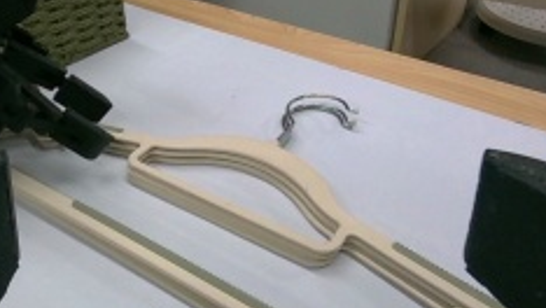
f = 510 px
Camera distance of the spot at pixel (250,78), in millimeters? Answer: 463 millimeters.
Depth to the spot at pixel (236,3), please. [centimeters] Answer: 175.6 centimeters.
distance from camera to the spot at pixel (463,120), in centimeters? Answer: 41.0 centimeters.
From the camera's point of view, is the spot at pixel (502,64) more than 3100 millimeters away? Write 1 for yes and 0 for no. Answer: 0
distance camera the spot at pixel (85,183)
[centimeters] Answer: 34.1 centimeters.
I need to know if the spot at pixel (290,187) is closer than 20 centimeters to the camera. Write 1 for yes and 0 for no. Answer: 0
